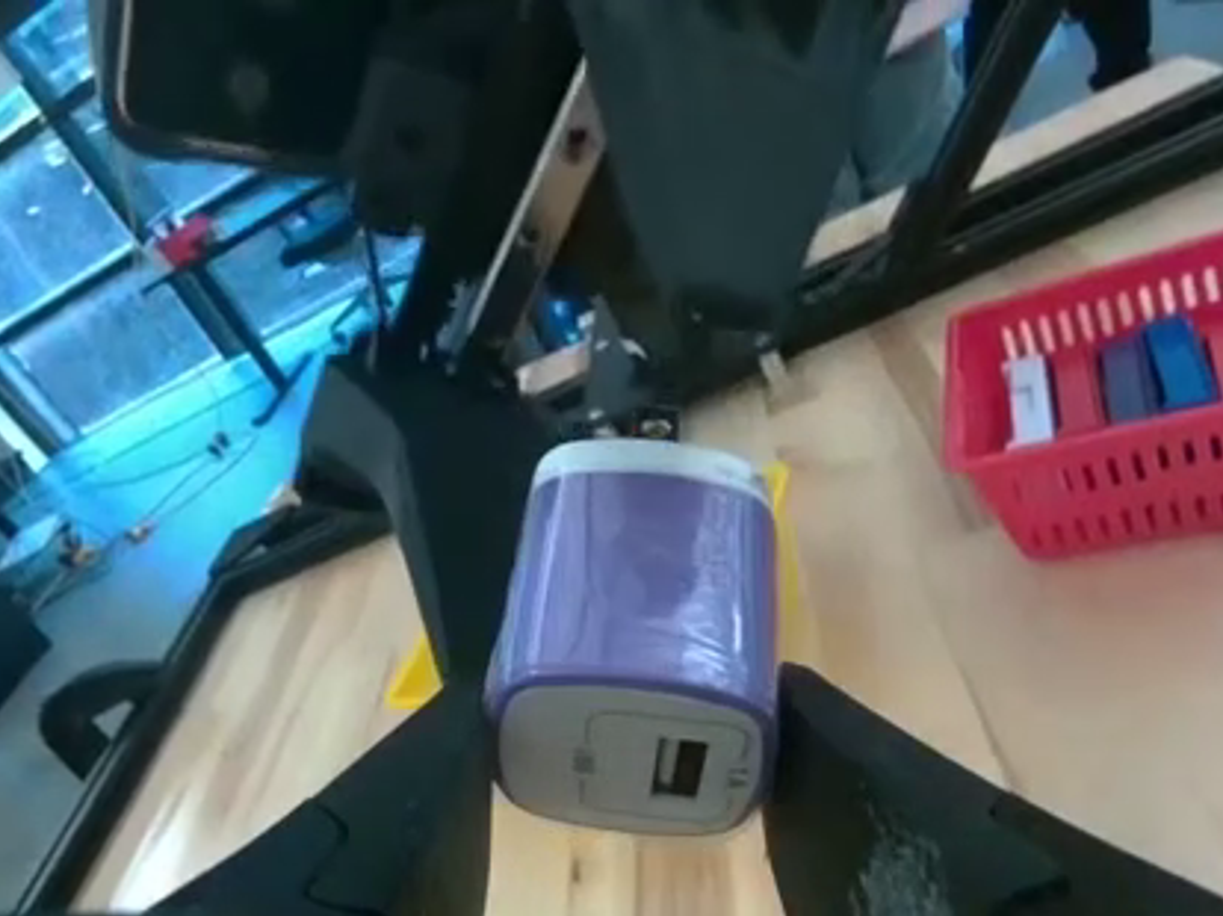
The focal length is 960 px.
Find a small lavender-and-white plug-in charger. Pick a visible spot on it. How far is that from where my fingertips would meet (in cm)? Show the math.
Where the fingertips would meet: pixel (632, 709), depth ≈ 11.0 cm
Small lavender-and-white plug-in charger: pixel (645, 627), depth ≈ 9.0 cm
Ahead = object depth - fingertip depth = 9.0 - 11.0 = -2.0 cm
Right of the fingertips ≈ -0.1 cm
Down from the fingertips ≈ -1.1 cm
Straight-line distance = sqrt(ahead^2 + right^2 + down^2) = sqrt((-2.0)^2 + (-0.1)^2 + (-1.1)^2) = 2.3 cm
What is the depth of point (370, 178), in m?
0.17
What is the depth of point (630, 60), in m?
0.10
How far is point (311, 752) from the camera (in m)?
0.49
